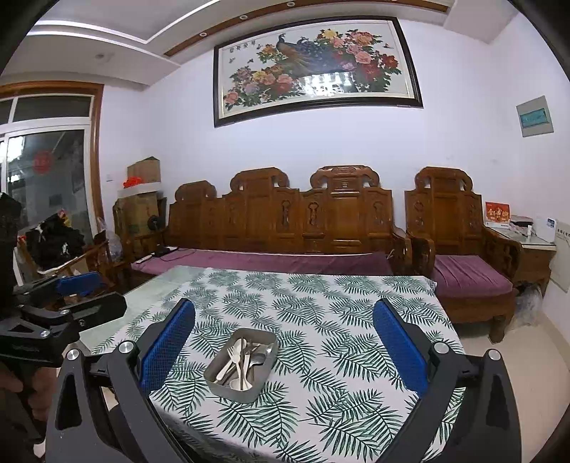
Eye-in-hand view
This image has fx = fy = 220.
> Along the viewing direction, how far away is the tray at (246, 394)?
0.36 m
> Along the viewing direction, how far away is the matching chair at (445, 210)?
1.31 m
> Along the viewing direction, how far away is the spot at (162, 87)?
1.88 m
> Along the viewing direction, how far away is the spot at (346, 404)?
0.35 m
> Along the viewing direction, how far away is the spot at (322, 204)?
1.64 m
> Along the viewing direction, how far away is the spot at (390, 84)?
1.25 m
